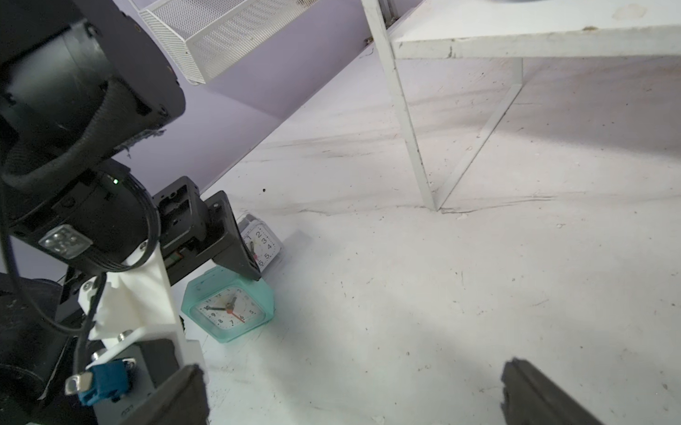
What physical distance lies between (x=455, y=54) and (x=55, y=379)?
356 mm

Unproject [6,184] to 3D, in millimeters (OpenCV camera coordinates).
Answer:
(-155, -12, 150)

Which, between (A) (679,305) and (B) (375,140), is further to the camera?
(B) (375,140)

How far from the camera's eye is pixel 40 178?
0.493 ft

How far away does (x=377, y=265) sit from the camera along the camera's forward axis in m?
0.299

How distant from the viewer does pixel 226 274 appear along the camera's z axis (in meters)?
0.283

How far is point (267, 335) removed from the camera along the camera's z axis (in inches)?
11.91

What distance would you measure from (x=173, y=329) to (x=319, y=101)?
0.475m

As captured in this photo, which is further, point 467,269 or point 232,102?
point 232,102

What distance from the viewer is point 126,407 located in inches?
6.60

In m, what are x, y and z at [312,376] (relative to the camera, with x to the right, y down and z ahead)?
(-0.022, 0.124, 0.259)

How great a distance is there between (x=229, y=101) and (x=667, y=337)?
2.122 ft

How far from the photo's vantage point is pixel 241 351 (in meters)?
0.303

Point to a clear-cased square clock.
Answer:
[262, 241]

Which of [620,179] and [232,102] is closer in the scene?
[620,179]

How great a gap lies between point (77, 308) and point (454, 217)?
0.296 meters

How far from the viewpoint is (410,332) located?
0.809ft

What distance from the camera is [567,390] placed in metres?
0.186
